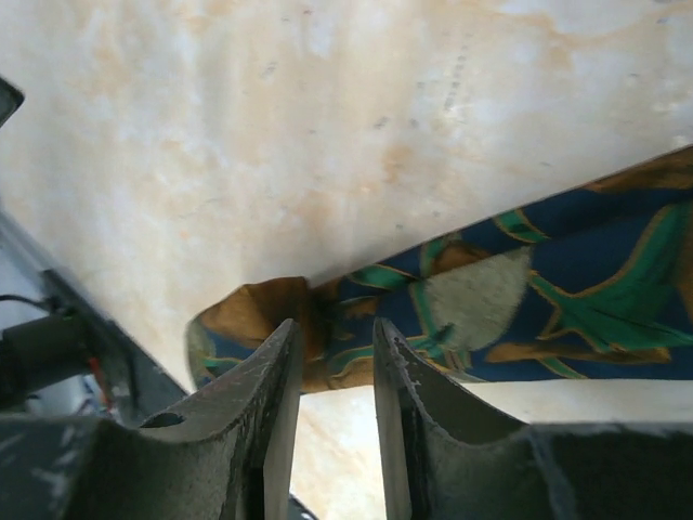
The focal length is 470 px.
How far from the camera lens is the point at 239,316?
0.182 metres

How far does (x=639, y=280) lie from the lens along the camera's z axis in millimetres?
105

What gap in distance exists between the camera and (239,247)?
24.2 centimetres

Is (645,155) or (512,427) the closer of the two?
(512,427)

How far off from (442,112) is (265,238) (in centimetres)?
11.1

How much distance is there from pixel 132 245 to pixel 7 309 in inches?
17.55

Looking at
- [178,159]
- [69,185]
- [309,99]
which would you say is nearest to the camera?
[309,99]

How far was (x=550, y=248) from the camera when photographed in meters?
0.121

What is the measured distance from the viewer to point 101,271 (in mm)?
393

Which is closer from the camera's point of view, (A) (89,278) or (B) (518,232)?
(B) (518,232)

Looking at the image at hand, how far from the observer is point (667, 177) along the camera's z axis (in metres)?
0.105

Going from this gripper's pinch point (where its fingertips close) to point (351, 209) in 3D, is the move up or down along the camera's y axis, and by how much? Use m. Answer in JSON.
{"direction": "up", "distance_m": 0.041}

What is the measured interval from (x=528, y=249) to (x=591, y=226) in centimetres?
1.6

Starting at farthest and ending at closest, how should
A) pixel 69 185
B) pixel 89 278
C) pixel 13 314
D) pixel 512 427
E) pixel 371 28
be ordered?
pixel 13 314 → pixel 89 278 → pixel 69 185 → pixel 371 28 → pixel 512 427

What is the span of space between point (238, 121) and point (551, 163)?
14.2 centimetres

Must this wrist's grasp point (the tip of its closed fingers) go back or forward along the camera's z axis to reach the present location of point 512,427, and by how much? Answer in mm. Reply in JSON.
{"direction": "back", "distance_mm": 80}

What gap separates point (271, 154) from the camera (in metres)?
0.205

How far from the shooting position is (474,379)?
155 mm

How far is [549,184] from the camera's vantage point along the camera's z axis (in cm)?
12.9

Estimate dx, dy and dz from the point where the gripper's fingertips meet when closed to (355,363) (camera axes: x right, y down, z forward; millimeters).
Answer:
(6, 20, 38)

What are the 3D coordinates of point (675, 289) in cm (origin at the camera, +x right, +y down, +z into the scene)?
(7.2, 0.6, 10.0)

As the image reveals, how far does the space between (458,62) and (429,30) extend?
1.4 centimetres

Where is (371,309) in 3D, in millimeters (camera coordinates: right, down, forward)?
(9, 18, 173)

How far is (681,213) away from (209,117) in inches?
7.87

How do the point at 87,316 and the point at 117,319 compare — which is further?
the point at 87,316

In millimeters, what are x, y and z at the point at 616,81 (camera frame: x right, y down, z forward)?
(65, -43, 111)

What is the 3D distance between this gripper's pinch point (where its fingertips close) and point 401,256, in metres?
0.036
